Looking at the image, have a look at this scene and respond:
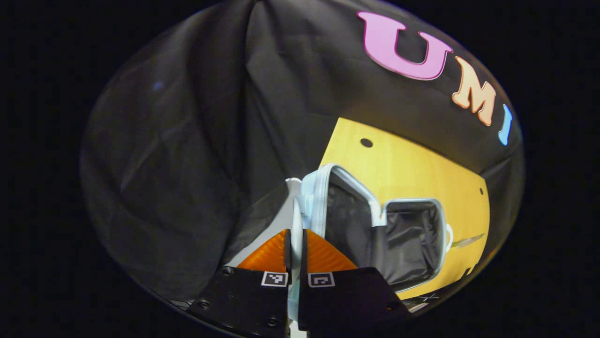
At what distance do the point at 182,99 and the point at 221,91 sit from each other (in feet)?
0.55

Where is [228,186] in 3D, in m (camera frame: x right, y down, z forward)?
(-0.319, 0.076, 0.625)

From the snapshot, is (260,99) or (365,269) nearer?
(365,269)

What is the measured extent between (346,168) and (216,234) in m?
0.69

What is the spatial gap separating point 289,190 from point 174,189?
3.054 feet

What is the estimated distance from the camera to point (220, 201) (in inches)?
23.24

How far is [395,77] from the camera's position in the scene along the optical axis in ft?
1.10

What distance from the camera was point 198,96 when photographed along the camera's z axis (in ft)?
1.01

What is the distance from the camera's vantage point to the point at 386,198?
0.39 m

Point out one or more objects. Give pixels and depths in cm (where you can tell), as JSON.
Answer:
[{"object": "suitcase lid", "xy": [349, 206]}, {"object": "desk", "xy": [412, 164], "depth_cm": 47.1}]

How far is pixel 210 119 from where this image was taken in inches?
15.83

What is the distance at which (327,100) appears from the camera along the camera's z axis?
1.825 ft

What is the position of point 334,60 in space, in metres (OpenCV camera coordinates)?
(0.123, -0.441, 0.377)

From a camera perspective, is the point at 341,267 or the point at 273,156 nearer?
the point at 341,267

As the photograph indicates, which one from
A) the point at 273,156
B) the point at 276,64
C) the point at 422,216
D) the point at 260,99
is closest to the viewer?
the point at 422,216

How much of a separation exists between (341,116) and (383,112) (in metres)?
0.20

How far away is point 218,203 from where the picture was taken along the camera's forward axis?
0.58 metres

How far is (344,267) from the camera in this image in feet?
0.26
